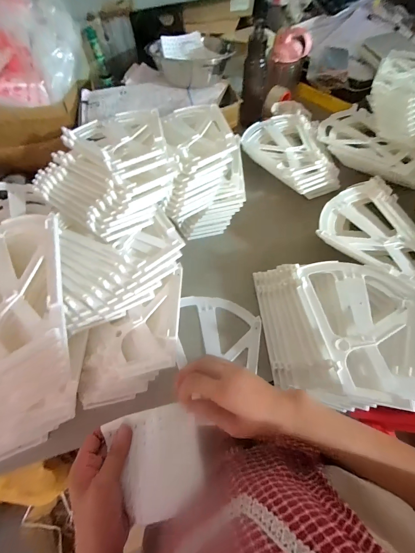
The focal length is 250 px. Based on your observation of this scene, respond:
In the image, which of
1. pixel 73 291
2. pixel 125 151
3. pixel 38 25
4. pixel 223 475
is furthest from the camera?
pixel 38 25

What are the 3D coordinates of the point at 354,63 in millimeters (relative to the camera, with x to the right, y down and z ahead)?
(485, -703, 842)

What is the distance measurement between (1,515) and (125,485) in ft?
4.115

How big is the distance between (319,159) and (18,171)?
81.4 cm

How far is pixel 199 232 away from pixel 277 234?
26.6cm

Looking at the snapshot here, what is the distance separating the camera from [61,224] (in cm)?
51.8

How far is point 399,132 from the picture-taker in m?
0.633

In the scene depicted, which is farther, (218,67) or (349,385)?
(218,67)

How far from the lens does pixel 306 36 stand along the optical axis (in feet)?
2.322

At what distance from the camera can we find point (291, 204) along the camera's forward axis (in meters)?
0.725

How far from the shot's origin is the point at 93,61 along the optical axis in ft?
2.477

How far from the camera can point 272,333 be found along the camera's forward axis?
0.515m

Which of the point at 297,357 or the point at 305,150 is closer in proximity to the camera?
the point at 297,357

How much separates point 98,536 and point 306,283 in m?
0.463

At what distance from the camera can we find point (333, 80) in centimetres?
78.5

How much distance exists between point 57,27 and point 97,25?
0.429 feet

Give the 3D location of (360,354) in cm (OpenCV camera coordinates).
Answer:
(26.2, 13.3, 43.7)

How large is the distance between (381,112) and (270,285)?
21.11 inches

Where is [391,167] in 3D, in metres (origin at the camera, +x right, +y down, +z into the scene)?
(0.467, -0.276, 0.646)

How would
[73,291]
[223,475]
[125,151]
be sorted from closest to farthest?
[223,475] < [73,291] < [125,151]

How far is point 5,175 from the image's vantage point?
2.319 ft

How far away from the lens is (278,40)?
758mm

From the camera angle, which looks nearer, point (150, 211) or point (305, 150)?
point (150, 211)
